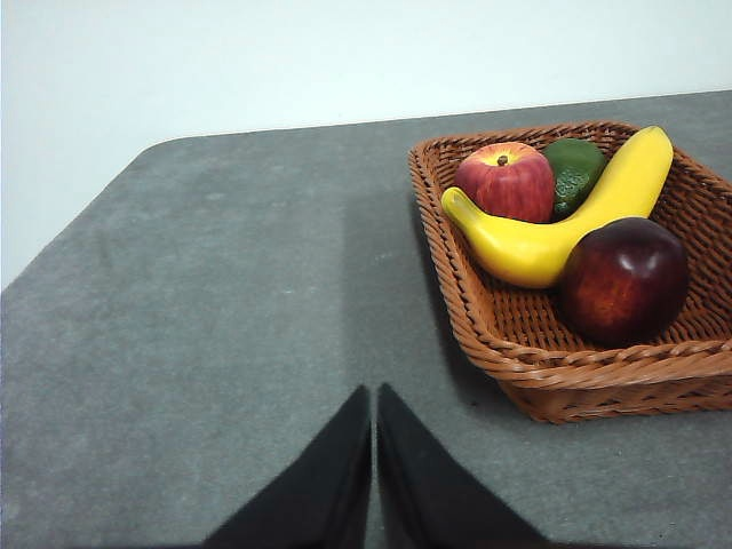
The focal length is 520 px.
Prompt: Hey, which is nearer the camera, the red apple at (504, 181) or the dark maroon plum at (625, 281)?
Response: The dark maroon plum

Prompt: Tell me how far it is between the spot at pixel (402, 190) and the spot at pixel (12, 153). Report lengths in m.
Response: Approx. 0.556m

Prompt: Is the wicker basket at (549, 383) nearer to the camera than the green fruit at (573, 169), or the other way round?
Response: The wicker basket

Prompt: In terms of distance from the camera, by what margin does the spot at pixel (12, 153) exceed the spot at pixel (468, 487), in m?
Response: Approx. 0.624m

